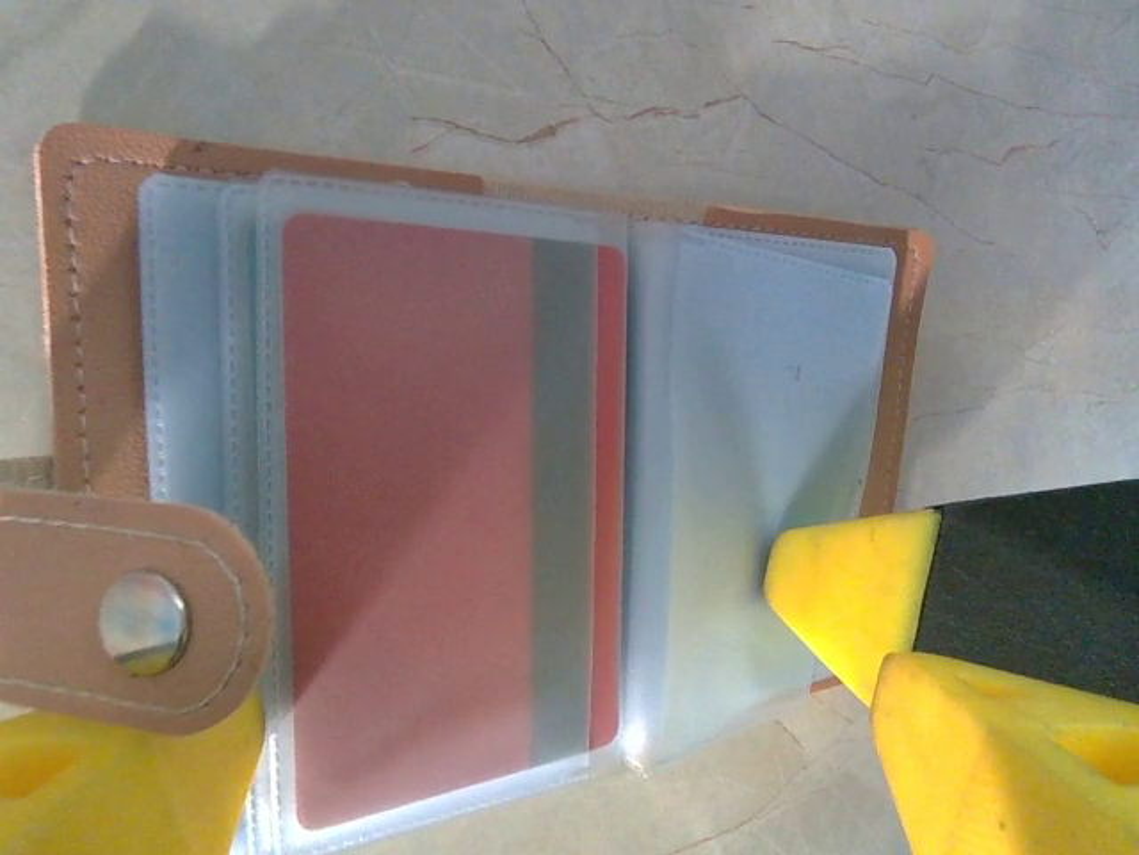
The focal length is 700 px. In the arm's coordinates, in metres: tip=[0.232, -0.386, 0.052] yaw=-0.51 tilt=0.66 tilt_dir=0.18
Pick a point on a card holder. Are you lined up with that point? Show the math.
Card holder: at (79, 301)
Where the gripper would land if lowered vertically: (489, 641)
Gap right in the image ~ -0.054 m
Gap up in the image ~ 0.052 m
Image right, in the arm's axes = (cos(yaw), sin(yaw)) = (cos(-0.51), sin(-0.51)) = (0.873, -0.488)
Image up, in the arm's axes = (-sin(yaw), cos(yaw)) = (0.488, 0.873)
Move = gap right * image right + gap up * image up = -0.054 * (0.873, -0.488) + 0.052 * (0.488, 0.873) = (-0.022, 0.072) m
Target = tip + move = (0.232, -0.386) + (-0.022, 0.072) = (0.210, -0.314) m
Length of the move = sqrt((-0.022)**2 + 0.072**2) = 0.075 m
Lined up (within 0.02 m)? 0.075 >= 0.02, so no
